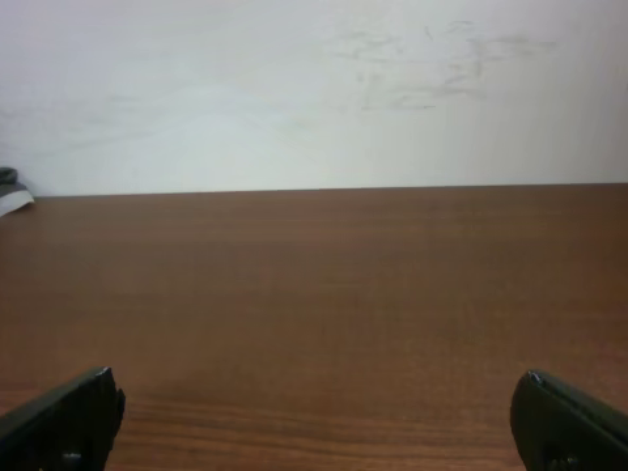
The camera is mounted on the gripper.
distance from camera to pixel (153,401) in m? Number only.
0.312
Can you tell how far pixel (360,399) is from the camera in m? Number only.
0.301
Estimate the real-world distance between pixel (153,401) and pixel (8,343). [m] Number only.
0.172
Given pixel (399,391) and pixel (158,259), return the one closer to the camera.
pixel (399,391)
what is distance of pixel (8,343) to the camera
[m] Number only.
0.379
What's the depth of pixel (148,32) in this frame in m? Number only.
0.545
At what distance from the camera does pixel (203,309) appear in m? Number only.
0.402
